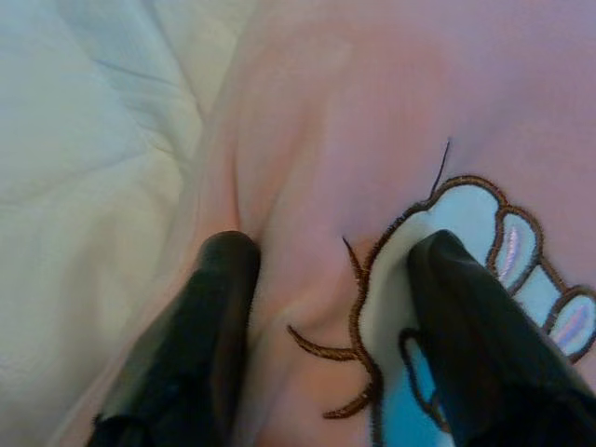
How far is the spot at 440,427 from where the picture was taken? Give it in centimeters. Answer: About 8 cm
Find the distance between the spot at 40,342 and the spot at 386,86. Give it in centimeters. Answer: About 14 cm
From the camera, how far is the spot at 39,289? Give it in centimeters. Answer: About 14 cm
how about the spot at 111,37, is it farther than 30 cm from the camera
(yes/no) Answer: No
How far does the spot at 386,86 lie from the point of view of this shot? Give it in centimeters. Answer: About 10 cm
Tell me which of the spot at 514,201 and the spot at 40,342 sits nearer to the lens. Answer: The spot at 514,201
Let me check the distance from the spot at 39,289 to the spot at 440,427. Give it in centimeters. Answer: About 14 cm
What is the distance between the camera and the spot at 45,108? Give it in centimeters. Answer: About 16 cm
